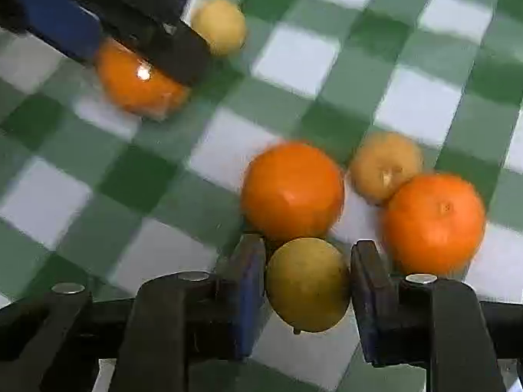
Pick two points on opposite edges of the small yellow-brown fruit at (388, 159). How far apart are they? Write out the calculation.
Actual span: about 2.9 cm
Edges: (355, 188), (411, 140)
Apparent span = sqrt((411 - 355)^2 + (188 - 140)^2) = 74 px
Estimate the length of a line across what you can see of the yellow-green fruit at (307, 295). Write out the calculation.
Actual span: about 2.3 cm
Edges: (307, 238), (307, 331)
Apparent span = 331 - 238 = 93 px
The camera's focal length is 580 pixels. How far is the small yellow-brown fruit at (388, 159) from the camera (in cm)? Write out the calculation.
Distance from the camera = focal length * actual span / apparent span = 580 * 2.9 / 74 = 22.7 cm
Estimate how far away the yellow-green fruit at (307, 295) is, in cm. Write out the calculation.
Distance from the camera = focal length * actual span / apparent span = 580 * 2.3 / 93 = 14.3 cm
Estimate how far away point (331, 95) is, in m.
0.256
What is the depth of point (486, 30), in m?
0.276
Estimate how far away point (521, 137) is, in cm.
24.0
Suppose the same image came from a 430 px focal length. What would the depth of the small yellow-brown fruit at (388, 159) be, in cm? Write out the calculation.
Distance from the camera = focal length * actual span / apparent span = 430 * 2.9 / 74 = 16.9 cm
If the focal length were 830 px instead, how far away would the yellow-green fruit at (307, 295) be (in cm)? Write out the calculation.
Distance from the camera = focal length * actual span / apparent span = 830 * 2.3 / 93 = 20.5 cm
